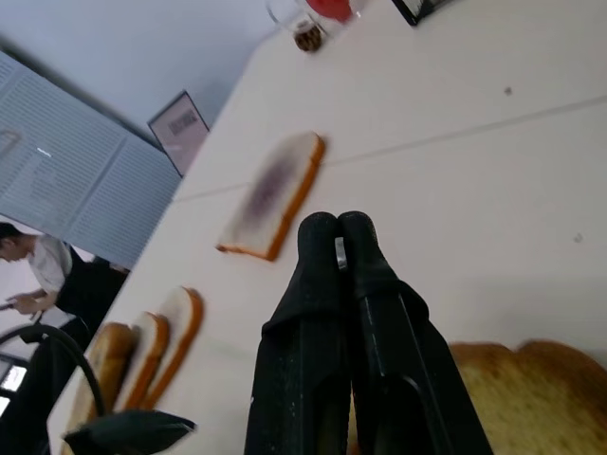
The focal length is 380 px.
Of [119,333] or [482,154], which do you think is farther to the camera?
[119,333]

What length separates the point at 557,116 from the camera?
193 millimetres

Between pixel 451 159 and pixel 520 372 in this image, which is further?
pixel 451 159

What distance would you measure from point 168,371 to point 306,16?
1.533 ft

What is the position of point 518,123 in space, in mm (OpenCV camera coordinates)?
(123, -59, 208)

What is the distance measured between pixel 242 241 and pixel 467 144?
22.1cm

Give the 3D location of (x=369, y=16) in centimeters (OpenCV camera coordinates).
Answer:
(8.4, -25.7, 44.9)

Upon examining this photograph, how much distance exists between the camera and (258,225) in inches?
14.09

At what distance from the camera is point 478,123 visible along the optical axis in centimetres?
23.0

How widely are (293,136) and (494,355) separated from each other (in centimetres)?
31.2

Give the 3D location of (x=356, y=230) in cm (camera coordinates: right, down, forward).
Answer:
(1.4, 0.1, 9.2)

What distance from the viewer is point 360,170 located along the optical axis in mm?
300

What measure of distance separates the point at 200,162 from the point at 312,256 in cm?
65.2

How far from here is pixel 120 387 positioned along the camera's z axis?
374 mm

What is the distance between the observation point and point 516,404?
0.124 metres

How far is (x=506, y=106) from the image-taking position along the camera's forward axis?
0.724 ft

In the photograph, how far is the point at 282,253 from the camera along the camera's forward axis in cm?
32.3

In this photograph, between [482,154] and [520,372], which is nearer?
[520,372]

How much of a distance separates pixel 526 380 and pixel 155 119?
3.909 ft

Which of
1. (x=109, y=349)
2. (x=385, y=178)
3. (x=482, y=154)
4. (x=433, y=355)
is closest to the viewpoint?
(x=433, y=355)

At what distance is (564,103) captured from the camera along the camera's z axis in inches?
7.62

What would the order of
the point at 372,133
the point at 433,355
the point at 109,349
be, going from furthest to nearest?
the point at 109,349 > the point at 372,133 > the point at 433,355
